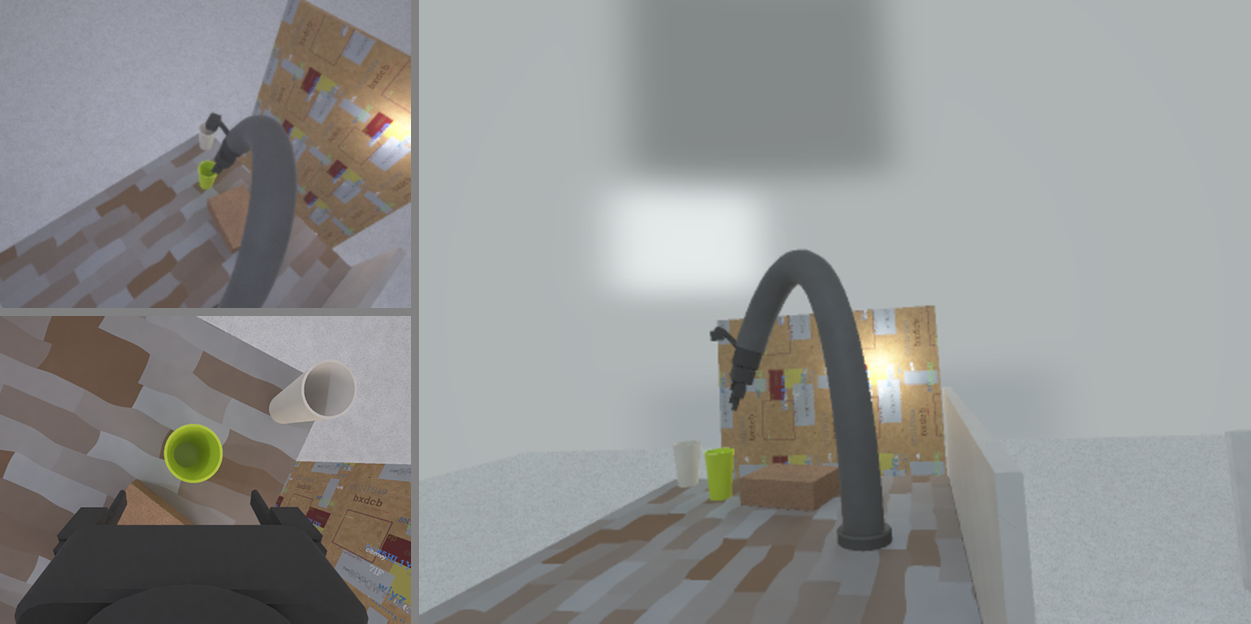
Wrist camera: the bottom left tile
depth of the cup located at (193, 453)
Approx. 34.5 cm
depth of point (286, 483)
Approx. 103.7 cm
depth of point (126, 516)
Approx. 28.2 cm
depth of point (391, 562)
Approx. 51.9 cm
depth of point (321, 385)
Approx. 31.1 cm
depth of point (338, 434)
Approx. 118.1 cm
